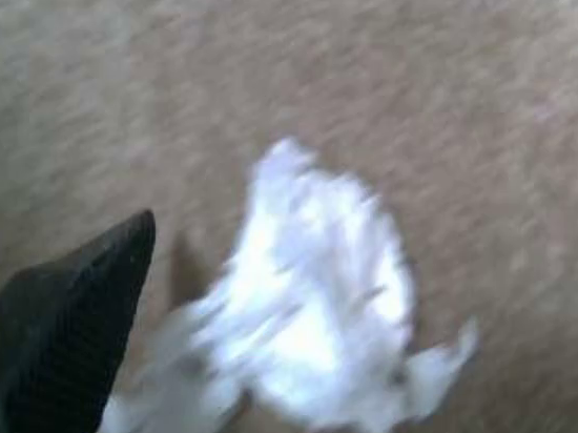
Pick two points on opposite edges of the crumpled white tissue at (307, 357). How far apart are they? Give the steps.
True size ≈ 5.7 cm
Opposite edges: (204, 294), (411, 421)
Size in pixels = sqrt((411 - 204)^2 + (421 - 294)^2) = 243 px
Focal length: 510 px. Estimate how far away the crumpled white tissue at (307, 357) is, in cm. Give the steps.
Distance from the camera = focal length * true size / size in pixels = 510 * 5.7 / 243 = 12.0 cm
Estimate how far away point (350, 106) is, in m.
0.139
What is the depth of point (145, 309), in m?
0.132
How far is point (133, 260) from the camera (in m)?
0.108
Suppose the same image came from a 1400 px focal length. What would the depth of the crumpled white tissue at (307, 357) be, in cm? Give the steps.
Distance from the camera = focal length * true size / size in pixels = 1400 * 5.7 / 243 = 32.8 cm
